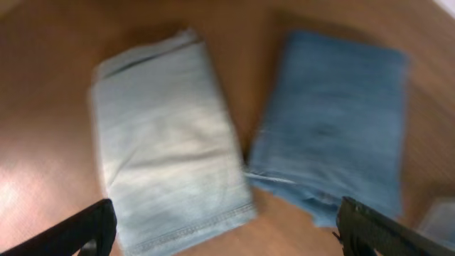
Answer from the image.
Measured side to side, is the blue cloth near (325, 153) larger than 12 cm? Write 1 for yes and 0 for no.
1
